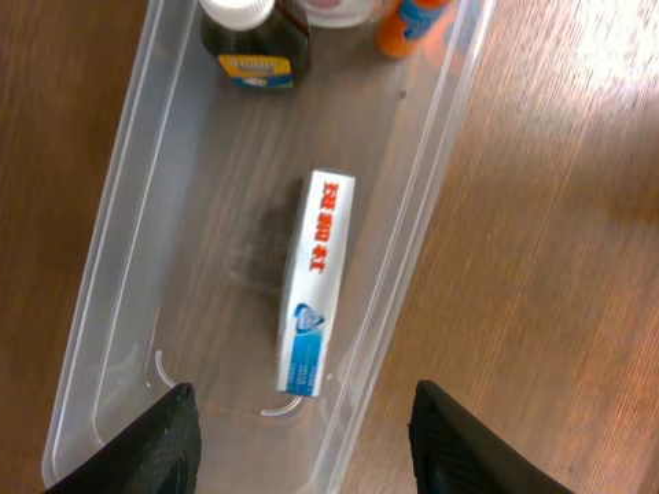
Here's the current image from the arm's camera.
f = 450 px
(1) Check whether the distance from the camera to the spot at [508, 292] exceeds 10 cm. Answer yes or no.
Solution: Yes.
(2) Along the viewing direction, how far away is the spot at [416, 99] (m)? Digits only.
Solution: 0.282
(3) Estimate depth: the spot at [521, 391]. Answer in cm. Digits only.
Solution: 30.9
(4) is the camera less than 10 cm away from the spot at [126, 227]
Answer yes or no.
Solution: No.
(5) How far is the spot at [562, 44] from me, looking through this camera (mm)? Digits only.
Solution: 284
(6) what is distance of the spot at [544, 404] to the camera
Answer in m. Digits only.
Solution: 0.311
